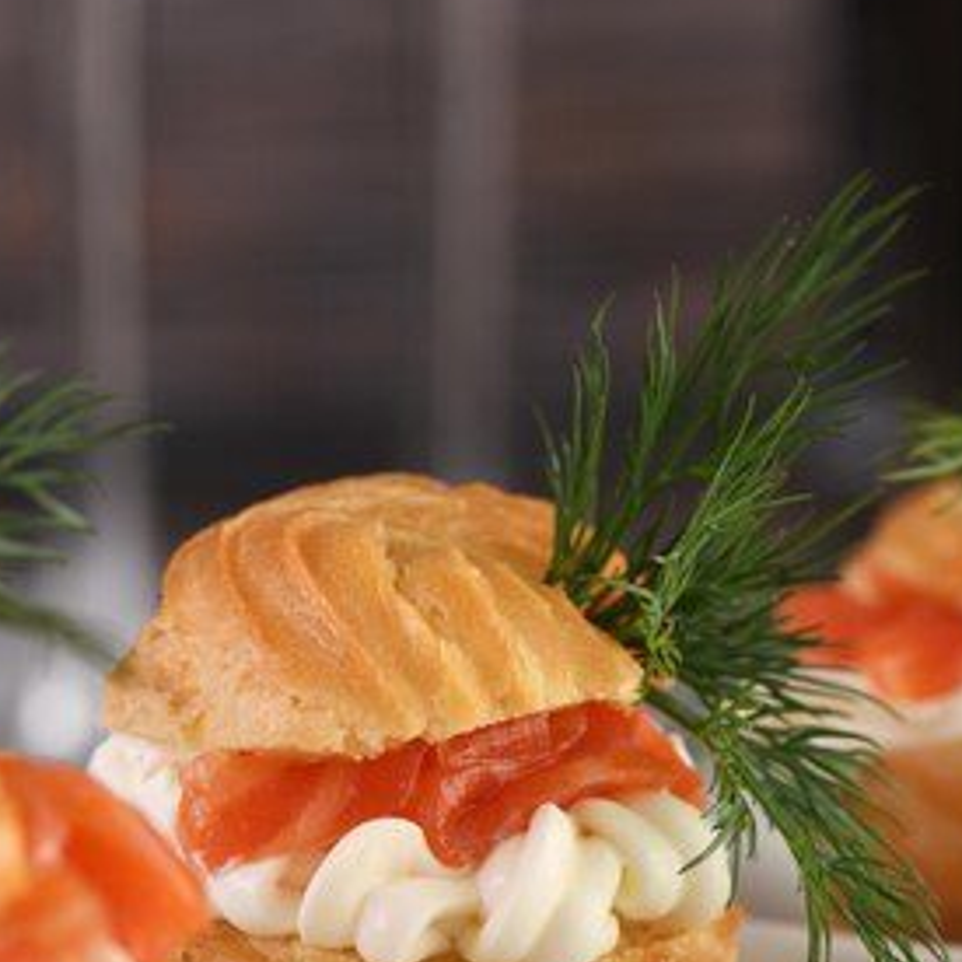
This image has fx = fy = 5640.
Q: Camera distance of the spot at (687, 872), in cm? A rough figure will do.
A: Approximately 47 centimetres.
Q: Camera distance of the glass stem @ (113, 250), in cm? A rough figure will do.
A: Approximately 83 centimetres.
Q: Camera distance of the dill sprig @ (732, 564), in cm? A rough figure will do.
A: Approximately 47 centimetres.
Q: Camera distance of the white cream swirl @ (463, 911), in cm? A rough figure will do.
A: Approximately 46 centimetres.
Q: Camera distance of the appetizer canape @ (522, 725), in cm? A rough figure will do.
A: Approximately 47 centimetres.
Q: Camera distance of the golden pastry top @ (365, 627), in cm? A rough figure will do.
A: Approximately 45 centimetres.
